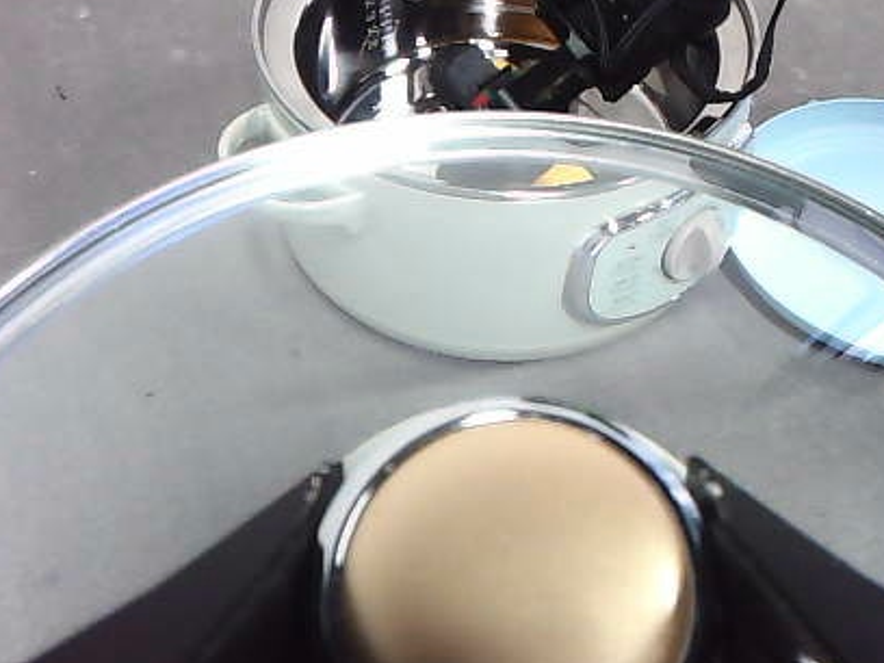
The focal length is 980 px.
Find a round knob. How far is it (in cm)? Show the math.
Pixel: (696, 248)
Opposite edges: (668, 276), (722, 223)
Size in the image = √((722 - 668)² + (276 - 223)²) = 76 px
Physical size ≈ 3.4 cm
Depth = focal length · physical size / size in the image = 980 · 3.4 / 76 = 43.8 cm
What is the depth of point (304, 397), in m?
0.485
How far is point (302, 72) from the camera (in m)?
0.464
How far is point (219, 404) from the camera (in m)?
0.482
